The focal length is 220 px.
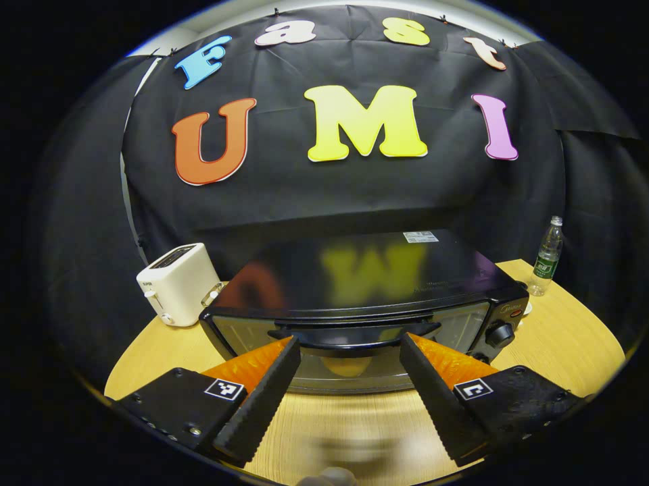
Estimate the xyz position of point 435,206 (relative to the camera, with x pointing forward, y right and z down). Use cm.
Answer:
(50.4, 28.8, -11.1)

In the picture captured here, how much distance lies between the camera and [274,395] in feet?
0.263

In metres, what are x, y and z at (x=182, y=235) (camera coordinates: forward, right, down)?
(0.561, -0.443, -0.027)

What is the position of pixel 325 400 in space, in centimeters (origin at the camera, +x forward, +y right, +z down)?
(21.0, -0.8, 23.3)

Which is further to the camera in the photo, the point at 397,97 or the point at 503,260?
the point at 503,260

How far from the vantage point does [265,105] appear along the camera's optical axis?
0.452 meters

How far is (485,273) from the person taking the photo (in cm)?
16.2

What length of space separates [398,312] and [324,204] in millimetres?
415

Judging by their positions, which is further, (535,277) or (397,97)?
(397,97)

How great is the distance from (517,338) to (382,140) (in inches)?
22.36

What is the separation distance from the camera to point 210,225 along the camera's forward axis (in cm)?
54.6

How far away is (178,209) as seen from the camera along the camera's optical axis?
0.538m

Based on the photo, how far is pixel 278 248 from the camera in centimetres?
30.8

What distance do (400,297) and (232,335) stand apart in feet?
0.503

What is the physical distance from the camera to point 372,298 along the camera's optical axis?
0.531ft

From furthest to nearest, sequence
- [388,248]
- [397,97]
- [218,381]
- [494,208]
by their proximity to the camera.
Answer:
1. [494,208]
2. [397,97]
3. [388,248]
4. [218,381]

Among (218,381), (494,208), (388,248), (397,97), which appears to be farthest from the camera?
(494,208)

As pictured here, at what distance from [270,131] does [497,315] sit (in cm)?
59.7

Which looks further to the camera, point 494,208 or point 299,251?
point 494,208

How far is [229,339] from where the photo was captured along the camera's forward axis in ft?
0.567

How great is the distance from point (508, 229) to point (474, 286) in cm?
60.3

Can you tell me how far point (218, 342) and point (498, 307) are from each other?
259mm

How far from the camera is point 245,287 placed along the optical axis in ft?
0.669
